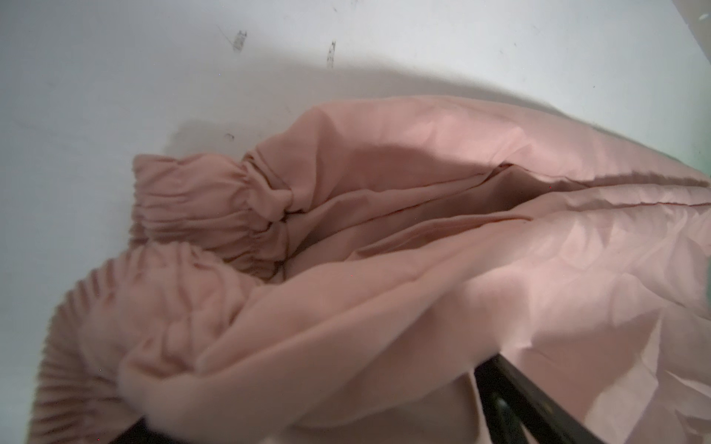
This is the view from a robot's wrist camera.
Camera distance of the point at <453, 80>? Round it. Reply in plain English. Estimated at 0.14 meters.
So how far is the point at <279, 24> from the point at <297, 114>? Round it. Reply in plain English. Somewhere around 0.03 meters.
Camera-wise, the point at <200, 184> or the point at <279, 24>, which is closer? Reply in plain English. The point at <200, 184> is the nearer one.
